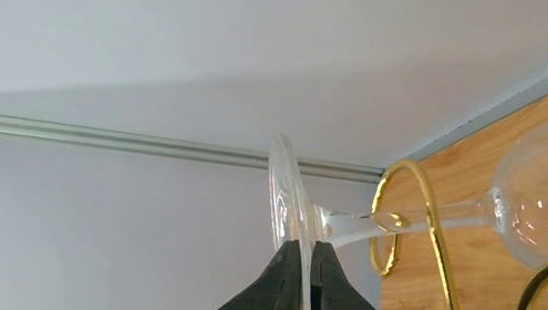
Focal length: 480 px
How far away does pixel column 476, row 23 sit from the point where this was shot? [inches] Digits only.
19.4

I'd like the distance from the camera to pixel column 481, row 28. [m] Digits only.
0.500

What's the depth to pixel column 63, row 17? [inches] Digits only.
22.9

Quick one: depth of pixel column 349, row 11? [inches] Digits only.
19.8

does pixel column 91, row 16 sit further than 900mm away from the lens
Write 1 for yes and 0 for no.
0

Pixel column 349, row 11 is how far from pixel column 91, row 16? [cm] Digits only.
29.3

